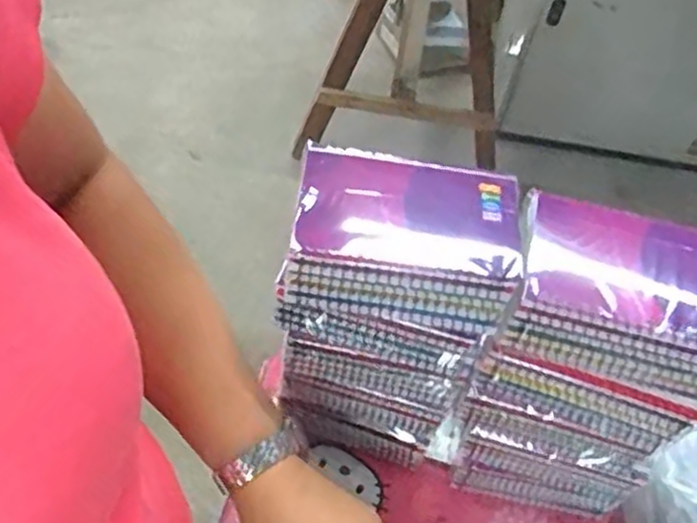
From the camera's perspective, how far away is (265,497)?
1.383 ft

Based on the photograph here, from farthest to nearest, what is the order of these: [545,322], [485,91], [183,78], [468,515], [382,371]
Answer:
[183,78]
[485,91]
[468,515]
[382,371]
[545,322]

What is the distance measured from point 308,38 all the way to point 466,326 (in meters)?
1.772

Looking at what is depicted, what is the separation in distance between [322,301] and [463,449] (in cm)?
21.7

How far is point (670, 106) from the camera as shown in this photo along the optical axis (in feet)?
6.173

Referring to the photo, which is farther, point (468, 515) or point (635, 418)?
point (468, 515)

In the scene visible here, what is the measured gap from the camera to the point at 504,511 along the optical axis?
62.4 cm

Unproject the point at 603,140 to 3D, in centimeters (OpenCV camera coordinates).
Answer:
(72.0, -34.2, 207.3)

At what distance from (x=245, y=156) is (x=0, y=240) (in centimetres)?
158.8

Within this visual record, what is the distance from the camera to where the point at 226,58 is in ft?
6.830

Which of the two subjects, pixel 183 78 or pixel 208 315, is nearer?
pixel 208 315

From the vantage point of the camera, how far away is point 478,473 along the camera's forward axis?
0.601 m

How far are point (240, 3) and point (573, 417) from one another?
196.2 centimetres

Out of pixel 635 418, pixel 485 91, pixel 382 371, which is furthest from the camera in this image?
pixel 485 91

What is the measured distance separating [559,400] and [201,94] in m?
1.717

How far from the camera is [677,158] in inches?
75.12

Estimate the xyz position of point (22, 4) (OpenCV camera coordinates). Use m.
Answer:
(-0.147, -0.116, 0.320)

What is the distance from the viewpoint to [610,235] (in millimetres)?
457

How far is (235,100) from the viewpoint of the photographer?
1.990 metres

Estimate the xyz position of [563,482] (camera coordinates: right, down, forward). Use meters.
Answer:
(0.169, 0.173, 0.573)

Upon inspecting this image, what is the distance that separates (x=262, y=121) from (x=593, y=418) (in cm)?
157.0

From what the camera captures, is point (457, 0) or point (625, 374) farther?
point (457, 0)

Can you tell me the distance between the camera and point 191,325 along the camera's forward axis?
0.433m
